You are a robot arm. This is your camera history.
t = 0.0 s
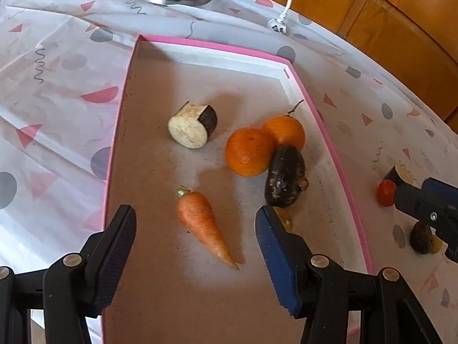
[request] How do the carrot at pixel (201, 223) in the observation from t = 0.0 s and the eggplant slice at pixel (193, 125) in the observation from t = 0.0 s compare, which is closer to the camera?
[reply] the carrot
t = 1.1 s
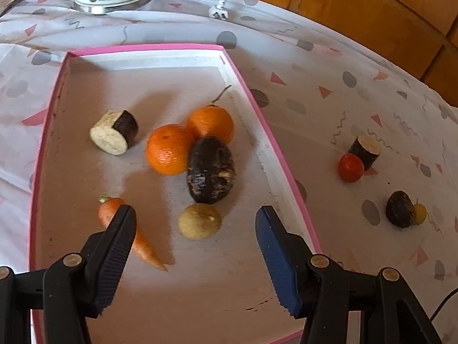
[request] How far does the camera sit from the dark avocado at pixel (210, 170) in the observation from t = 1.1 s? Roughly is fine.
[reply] Depth: 171 mm.
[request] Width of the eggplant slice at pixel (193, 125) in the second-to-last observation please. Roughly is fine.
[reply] About 40 mm, judging by the image.
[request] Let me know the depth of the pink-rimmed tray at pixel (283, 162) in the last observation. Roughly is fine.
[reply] I'd say 194 mm.
